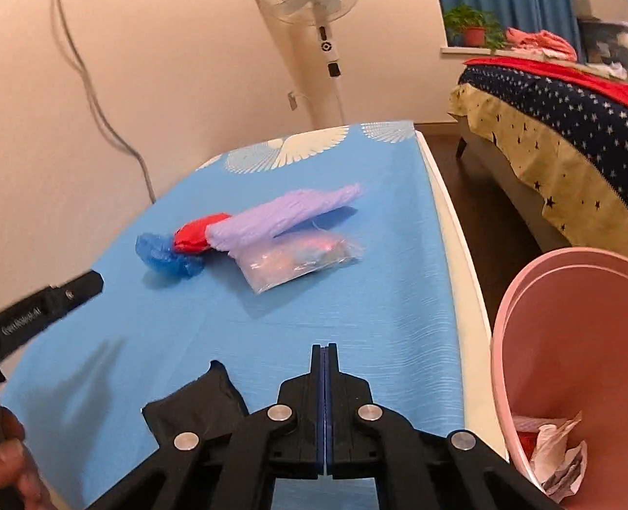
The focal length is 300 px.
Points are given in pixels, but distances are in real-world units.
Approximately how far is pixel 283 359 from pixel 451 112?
1.184 m

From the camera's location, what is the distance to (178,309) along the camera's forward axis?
0.245m

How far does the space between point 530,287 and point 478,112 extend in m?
0.717

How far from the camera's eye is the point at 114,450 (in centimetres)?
13.7

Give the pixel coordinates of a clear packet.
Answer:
(296, 262)

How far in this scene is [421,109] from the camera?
1372mm

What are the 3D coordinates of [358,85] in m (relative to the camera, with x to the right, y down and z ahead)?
(0.218, -0.877, 1.353)

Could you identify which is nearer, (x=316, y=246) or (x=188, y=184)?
(x=316, y=246)

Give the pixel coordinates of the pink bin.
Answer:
(615, 313)

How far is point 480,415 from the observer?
0.116 meters

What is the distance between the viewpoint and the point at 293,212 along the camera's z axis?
0.824 ft

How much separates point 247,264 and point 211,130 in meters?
0.598

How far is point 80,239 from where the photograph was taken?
34.2cm

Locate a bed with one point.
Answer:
(591, 124)

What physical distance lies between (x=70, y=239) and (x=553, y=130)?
0.750 metres

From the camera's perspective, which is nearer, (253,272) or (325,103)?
(253,272)

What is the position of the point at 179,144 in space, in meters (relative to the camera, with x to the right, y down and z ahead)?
(-0.286, -0.241, 0.563)

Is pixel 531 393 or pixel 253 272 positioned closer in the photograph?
pixel 253 272

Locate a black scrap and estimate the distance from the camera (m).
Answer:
[199, 408], 0.153 m

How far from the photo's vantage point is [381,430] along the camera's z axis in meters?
0.065

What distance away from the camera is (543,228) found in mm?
433
